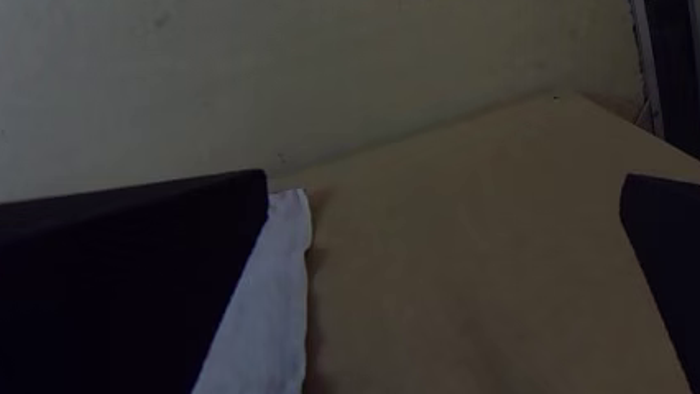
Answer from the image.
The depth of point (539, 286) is 30.4 cm.
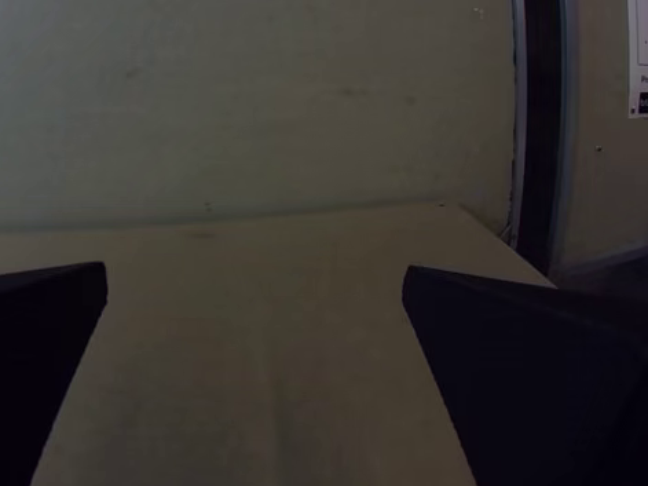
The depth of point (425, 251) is 46.5 cm.
